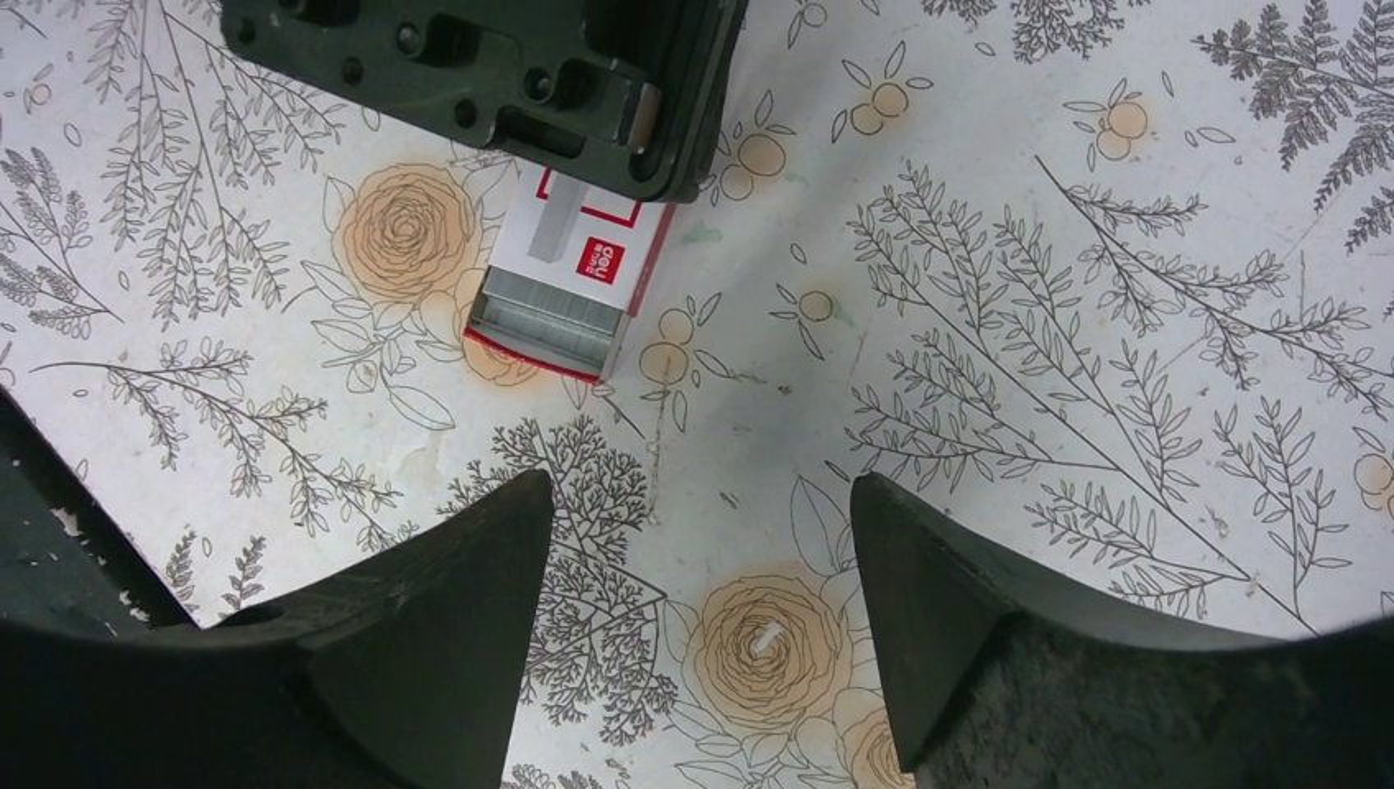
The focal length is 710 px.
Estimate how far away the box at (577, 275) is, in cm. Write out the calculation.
True size ≈ 4.0 cm
Edges: (493, 248), (641, 297)
Apparent size = √((641 - 493)² + (297 - 248)²) = 156 px
Depth = focal length × true size / apparent size = 710 × 4.0 / 156 = 18.2 cm
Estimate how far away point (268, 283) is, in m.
0.20
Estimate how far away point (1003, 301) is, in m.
0.18
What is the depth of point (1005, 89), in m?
0.18
